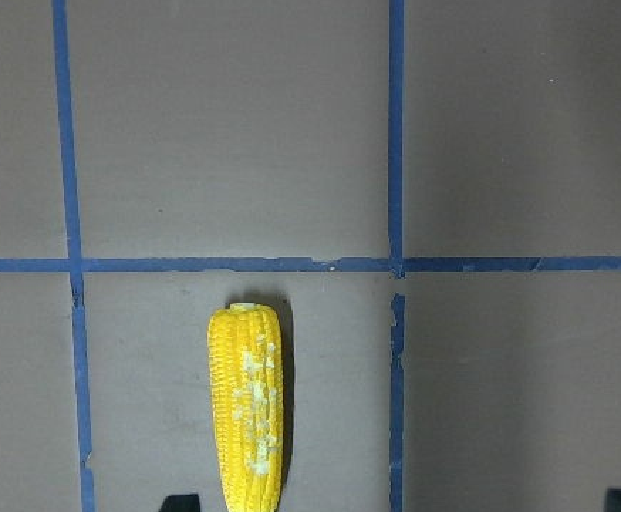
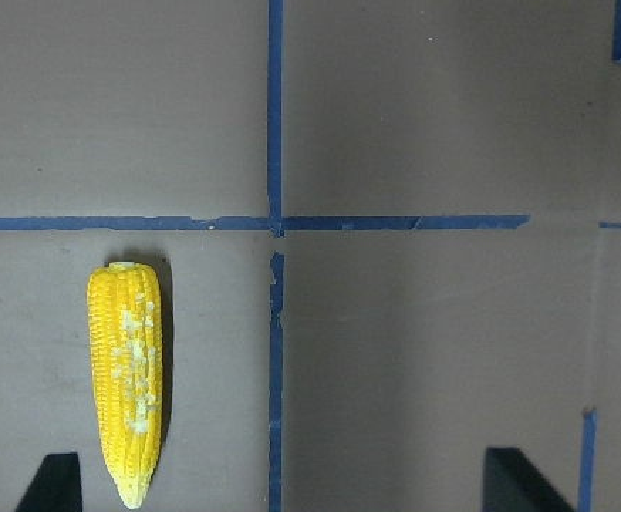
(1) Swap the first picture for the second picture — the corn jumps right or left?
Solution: Left
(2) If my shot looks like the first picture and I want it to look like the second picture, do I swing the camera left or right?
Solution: Right
